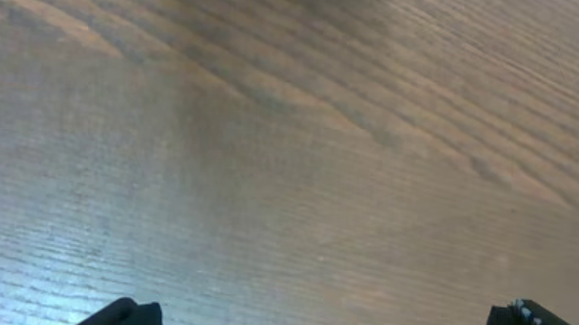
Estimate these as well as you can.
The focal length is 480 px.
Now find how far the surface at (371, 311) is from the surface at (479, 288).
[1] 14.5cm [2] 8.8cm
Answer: [2] 8.8cm
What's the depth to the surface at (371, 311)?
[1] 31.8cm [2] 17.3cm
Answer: [1] 31.8cm
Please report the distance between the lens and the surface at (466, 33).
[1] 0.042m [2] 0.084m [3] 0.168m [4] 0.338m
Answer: [4] 0.338m
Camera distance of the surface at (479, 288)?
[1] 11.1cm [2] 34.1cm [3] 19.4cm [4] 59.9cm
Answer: [2] 34.1cm
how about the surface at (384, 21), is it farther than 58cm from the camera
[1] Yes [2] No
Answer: [2] No
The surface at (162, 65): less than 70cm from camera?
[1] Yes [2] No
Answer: [1] Yes
